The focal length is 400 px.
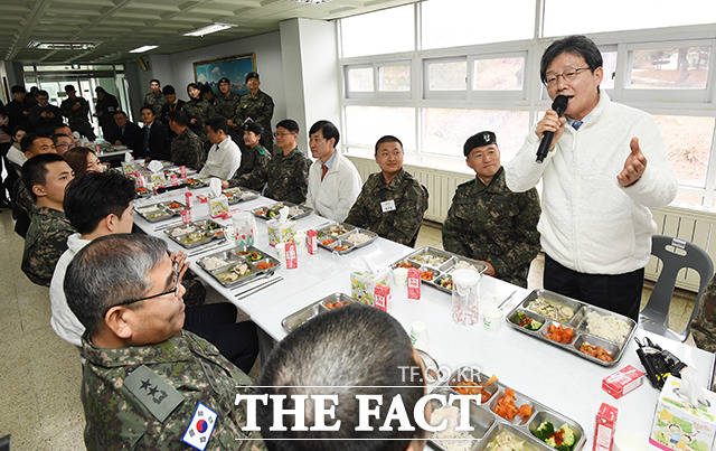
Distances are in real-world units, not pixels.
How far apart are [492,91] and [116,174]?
150 inches

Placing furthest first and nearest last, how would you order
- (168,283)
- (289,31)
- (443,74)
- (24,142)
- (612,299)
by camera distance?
1. (289,31)
2. (443,74)
3. (24,142)
4. (612,299)
5. (168,283)

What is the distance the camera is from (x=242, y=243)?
2.58 metres

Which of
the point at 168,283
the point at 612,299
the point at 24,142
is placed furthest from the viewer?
the point at 24,142

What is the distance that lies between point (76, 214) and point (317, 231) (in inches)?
54.2

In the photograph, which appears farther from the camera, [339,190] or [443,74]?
[443,74]

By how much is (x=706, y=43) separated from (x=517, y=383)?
10.6 ft

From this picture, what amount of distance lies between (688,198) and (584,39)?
267 centimetres

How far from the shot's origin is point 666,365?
126 cm

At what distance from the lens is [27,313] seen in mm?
3426

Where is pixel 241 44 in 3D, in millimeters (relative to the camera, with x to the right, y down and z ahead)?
(-2317, -3592, 7855)

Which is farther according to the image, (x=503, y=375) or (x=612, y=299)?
(x=612, y=299)

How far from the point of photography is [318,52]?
5969mm

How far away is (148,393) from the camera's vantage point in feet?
3.41

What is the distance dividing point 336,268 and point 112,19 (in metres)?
5.33

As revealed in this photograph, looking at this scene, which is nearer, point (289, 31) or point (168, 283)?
point (168, 283)

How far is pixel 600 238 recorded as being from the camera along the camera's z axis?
1.71m

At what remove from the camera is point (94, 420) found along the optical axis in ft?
3.46

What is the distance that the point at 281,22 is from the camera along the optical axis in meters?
5.98

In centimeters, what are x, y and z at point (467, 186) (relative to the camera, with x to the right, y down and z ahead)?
(72, -26, 262)

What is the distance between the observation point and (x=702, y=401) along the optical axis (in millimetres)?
1015

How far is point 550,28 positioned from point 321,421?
14.3 feet

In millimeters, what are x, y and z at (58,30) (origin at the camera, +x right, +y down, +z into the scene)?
(-4522, -2941, 5988)
